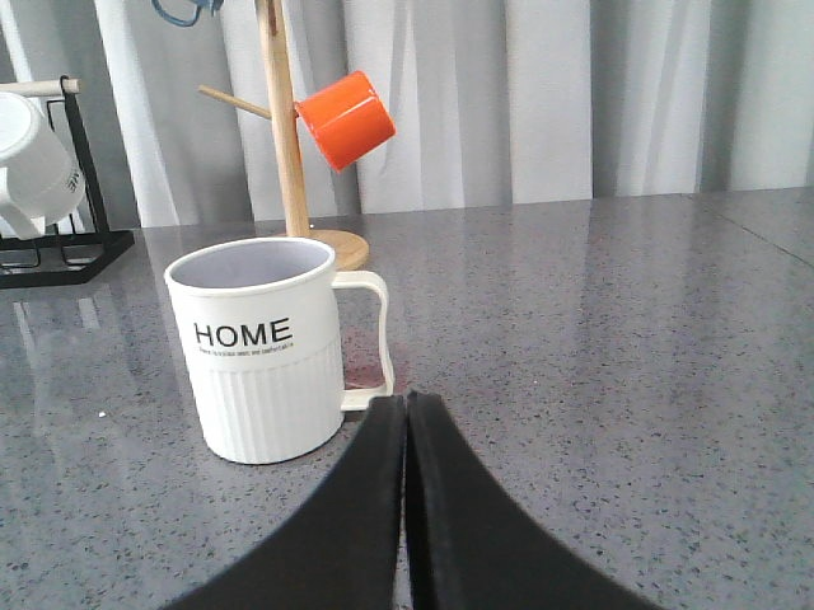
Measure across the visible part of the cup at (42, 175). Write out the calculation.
Real size: about 10.8 cm
Opposite edges: (42, 115), (42, 234)
Size in pixels = 234 - 115 = 119 px
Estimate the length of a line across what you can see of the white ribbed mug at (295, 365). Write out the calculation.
Real size: about 12.0 cm
Opposite edges: (264, 238), (316, 447)
Size in pixels = sqrt((316 - 264)^2 + (447 - 238)^2) = 215 px
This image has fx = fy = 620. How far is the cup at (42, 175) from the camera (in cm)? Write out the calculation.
Distance from the camera = focal length * real size / size in pixels = 620 * 10.8 / 119 = 56.3 cm
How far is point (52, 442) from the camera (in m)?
0.347
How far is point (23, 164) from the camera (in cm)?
53.9
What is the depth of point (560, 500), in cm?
28.3
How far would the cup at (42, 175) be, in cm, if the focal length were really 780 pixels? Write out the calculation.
Distance from the camera = focal length * real size / size in pixels = 780 * 10.8 / 119 = 70.8 cm
